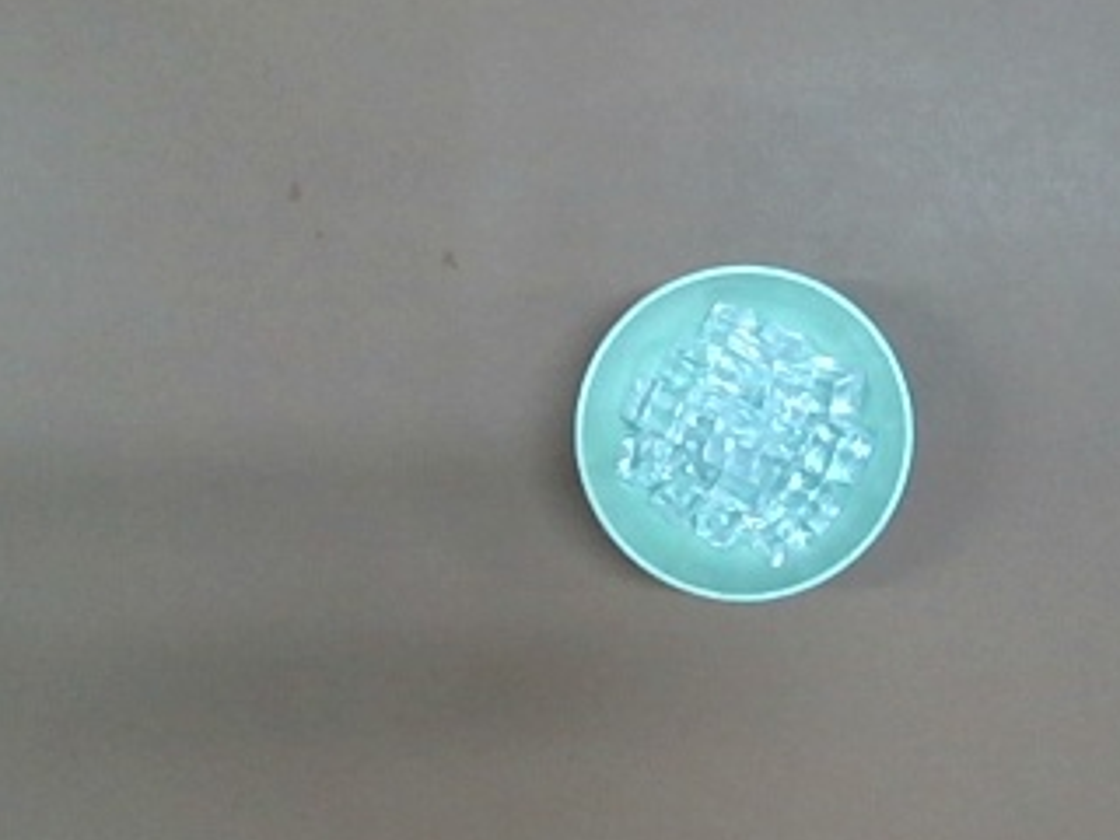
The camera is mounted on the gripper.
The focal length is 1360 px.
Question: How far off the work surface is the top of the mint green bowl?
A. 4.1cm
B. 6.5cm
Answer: A

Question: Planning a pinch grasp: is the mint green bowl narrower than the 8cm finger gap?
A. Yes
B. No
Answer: B

